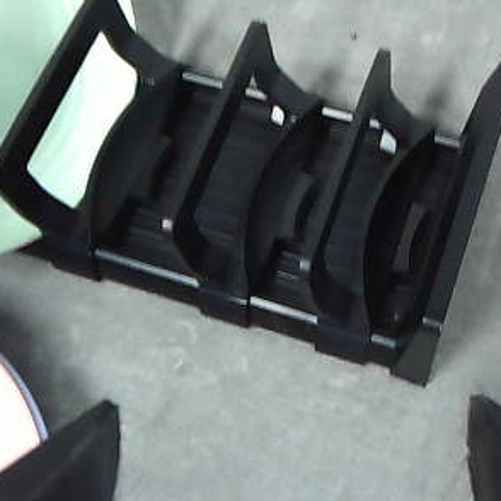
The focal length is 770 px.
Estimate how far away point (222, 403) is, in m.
0.338
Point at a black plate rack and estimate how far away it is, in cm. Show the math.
Pixel: (249, 200)
Edges: (32, 93), (471, 223)
Size in the image = √((471 − 32)² + (223 − 93)²) = 458 px
Real size ≈ 18.3 cm
Depth = focal length × real size / size in the image = 770 × 18.3 / 458 = 30.8 cm
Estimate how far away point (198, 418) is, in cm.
33.6
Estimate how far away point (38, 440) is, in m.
0.315
